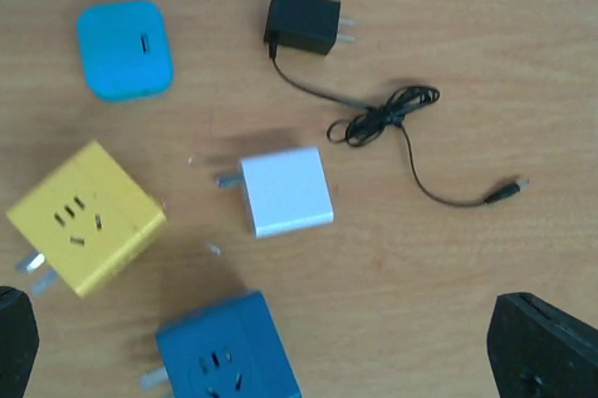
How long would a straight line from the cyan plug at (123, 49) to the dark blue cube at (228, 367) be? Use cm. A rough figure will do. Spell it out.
Twenty centimetres.
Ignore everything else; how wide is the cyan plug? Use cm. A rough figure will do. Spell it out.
Six centimetres.
